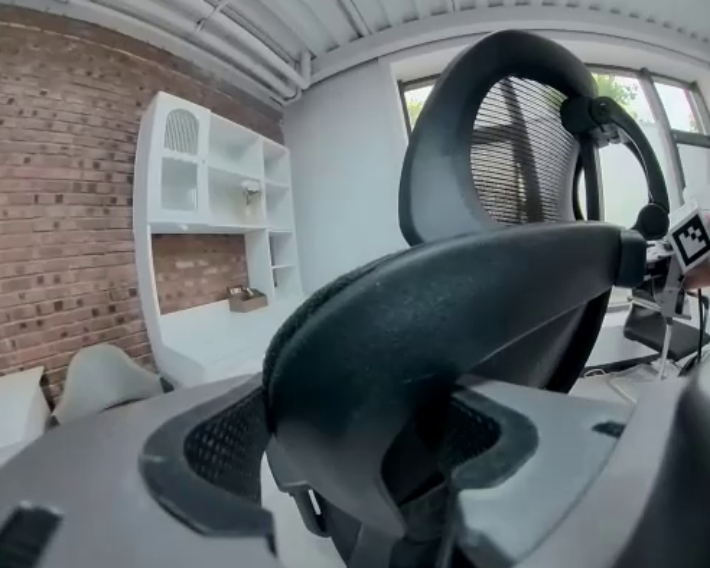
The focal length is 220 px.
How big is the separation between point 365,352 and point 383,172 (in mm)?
1747

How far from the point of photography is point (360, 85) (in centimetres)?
145.8

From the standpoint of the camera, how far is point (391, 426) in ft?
0.223

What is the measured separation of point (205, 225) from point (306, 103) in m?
1.637

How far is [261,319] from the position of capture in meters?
1.101

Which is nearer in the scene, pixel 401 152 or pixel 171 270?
pixel 171 270

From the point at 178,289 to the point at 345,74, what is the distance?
7.207 ft

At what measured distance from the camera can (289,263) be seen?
161.3 centimetres

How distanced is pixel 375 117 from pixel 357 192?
2.137 ft

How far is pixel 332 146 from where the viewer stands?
5.456ft

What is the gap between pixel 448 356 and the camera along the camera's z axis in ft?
0.208

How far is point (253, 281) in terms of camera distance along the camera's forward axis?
1.417 meters

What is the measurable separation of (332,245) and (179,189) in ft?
4.028

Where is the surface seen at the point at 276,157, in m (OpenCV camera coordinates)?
(-0.612, -0.984, 1.482)

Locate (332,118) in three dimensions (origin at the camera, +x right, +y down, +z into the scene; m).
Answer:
(-0.187, -1.453, 1.612)

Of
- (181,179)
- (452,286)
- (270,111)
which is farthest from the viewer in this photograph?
(270,111)

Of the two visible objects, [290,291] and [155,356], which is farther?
[290,291]

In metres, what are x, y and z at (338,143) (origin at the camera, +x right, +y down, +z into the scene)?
(-0.134, -1.197, 1.639)

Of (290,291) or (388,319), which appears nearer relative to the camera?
(388,319)

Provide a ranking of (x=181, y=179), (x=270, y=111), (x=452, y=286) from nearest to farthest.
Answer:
1. (x=452, y=286)
2. (x=181, y=179)
3. (x=270, y=111)

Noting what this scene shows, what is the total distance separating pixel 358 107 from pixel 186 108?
4.403ft

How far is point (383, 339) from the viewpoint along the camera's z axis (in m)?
0.063

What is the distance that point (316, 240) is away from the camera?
1879 mm
